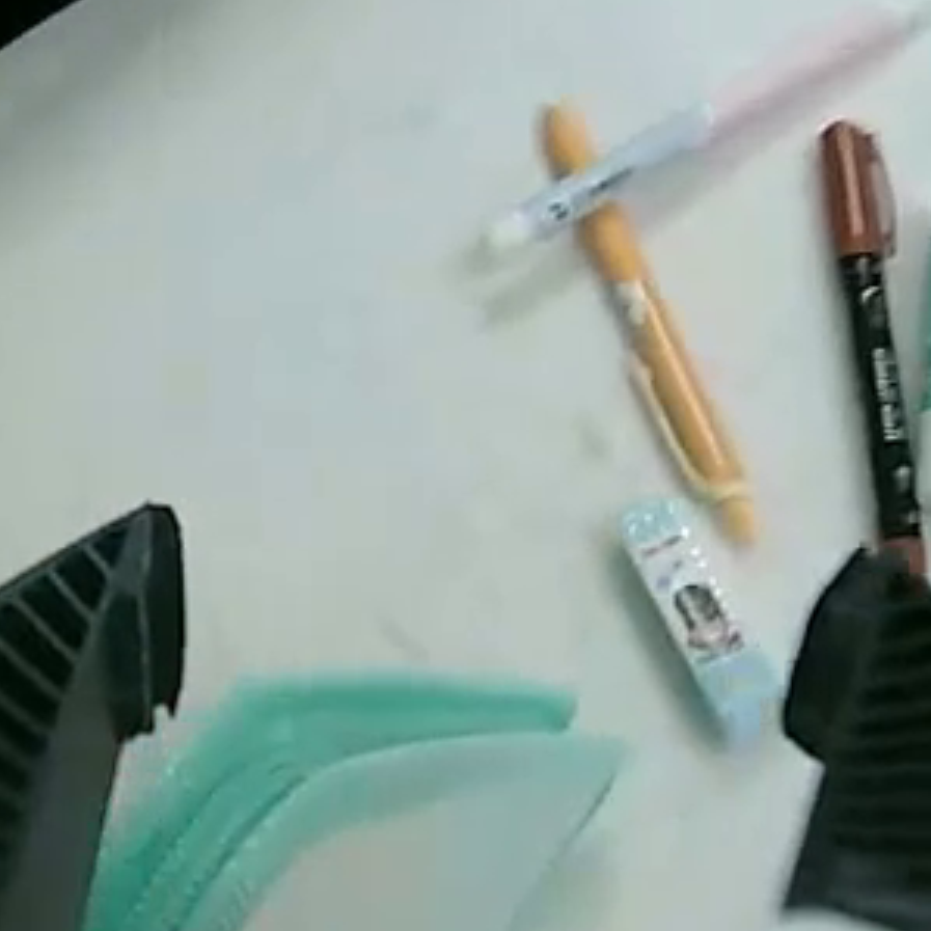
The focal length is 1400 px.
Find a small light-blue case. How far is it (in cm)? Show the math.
Position in the image: (695, 605)
Opposite edges: (643, 502), (758, 723)
Size in the image = sqrt((758 - 643)^2 + (723 - 502)^2) = 249 px
Physical size ≈ 6.0 cm
Distance from the camera = focal length * physical size / size in the image = 1400 * 6.0 / 249 = 33.7 cm
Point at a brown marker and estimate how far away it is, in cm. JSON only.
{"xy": [870, 316], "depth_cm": 36.1}
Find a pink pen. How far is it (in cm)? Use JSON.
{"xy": [730, 116], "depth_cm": 39.6}
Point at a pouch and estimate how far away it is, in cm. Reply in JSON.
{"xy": [325, 848], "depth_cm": 36.7}
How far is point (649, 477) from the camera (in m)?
0.373
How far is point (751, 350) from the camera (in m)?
0.376
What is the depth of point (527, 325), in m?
0.402
